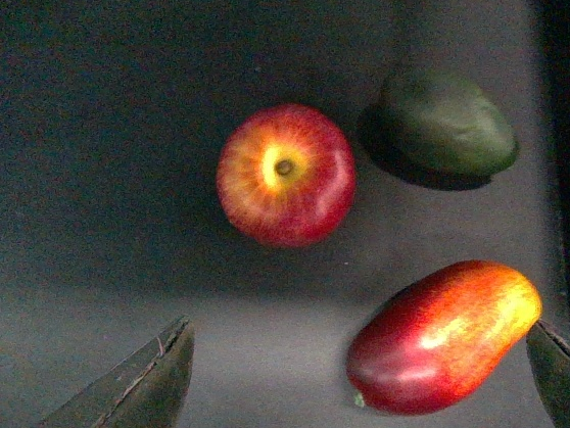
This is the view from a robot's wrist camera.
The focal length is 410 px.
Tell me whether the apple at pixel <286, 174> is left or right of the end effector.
left
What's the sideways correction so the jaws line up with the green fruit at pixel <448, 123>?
6.3 cm to the right
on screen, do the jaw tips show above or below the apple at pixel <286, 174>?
below
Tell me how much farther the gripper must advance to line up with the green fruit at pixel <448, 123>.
about 16.4 cm
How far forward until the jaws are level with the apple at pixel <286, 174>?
about 11.5 cm
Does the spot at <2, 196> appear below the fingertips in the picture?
no
